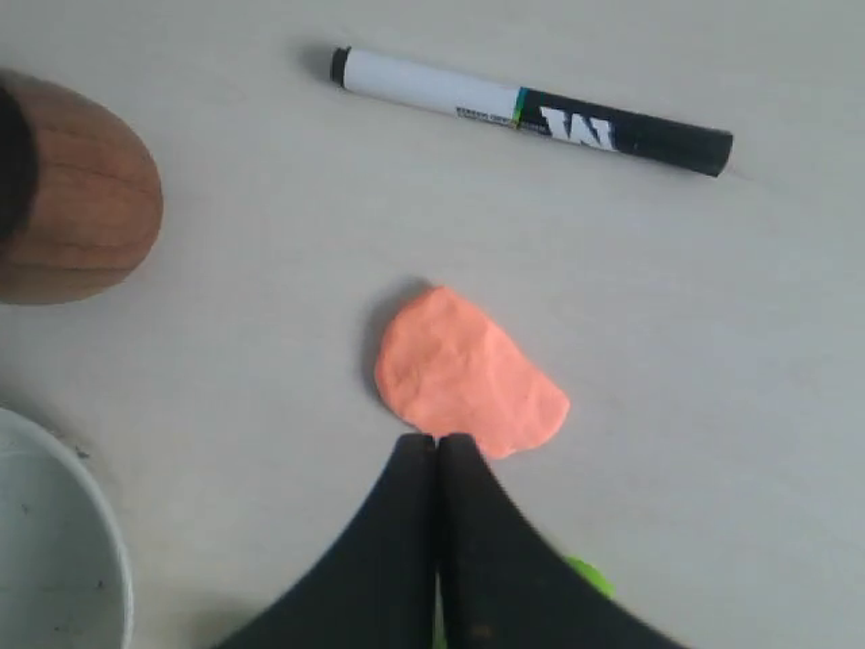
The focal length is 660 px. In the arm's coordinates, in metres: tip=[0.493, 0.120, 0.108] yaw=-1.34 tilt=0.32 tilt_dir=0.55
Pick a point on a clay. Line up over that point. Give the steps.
Clay: pixel (452, 375)
Spot straight below the gripper: (462, 375)
Offset right in the image ≈ -0.004 m
Offset up in the image ≈ 0.000 m
Image right, in the arm's axes = (cos(yaw), sin(yaw)) = (cos(-1.34), sin(-1.34)) = (0.229, -0.973)
Image up, in the arm's axes = (-sin(yaw), cos(yaw)) = (0.973, 0.229)
Move = offset right · image right + offset up · image up = -0.004 · (0.229, -0.973) + 0.000 · (0.973, 0.229) = (-0.001, 0.004) m
Target = tip + move = (0.493, 0.120) + (-0.001, 0.004) = (0.492, 0.124) m
Distance to move = √((-0.001)² + 0.004²) = 0.004 m
Lined up to begin with (within 0.02 m)? 0.004 < 0.02, so yes
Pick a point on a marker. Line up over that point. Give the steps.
Marker: pixel (698, 149)
Spot straight below the gripper: (462, 375)
Offset right in the image ≈ 0.080 m
Offset up in the image ≈ 0.082 m
Image right, in the arm's axes = (cos(yaw), sin(yaw)) = (cos(-1.34), sin(-1.34)) = (0.229, -0.973)
Image up, in the arm's axes = (-sin(yaw), cos(yaw)) = (0.973, 0.229)
Move = offset right · image right + offset up · image up = 0.080 · (0.229, -0.973) + 0.082 · (0.973, 0.229) = (0.098, -0.059) m
Target = tip + move = (0.493, 0.120) + (0.098, -0.059) = (0.591, 0.061) m
Distance to move = √(0.098² + (-0.059)²) = 0.114 m
Lined up to begin with (within 0.02 m)? 0.114 ≥ 0.02, so no
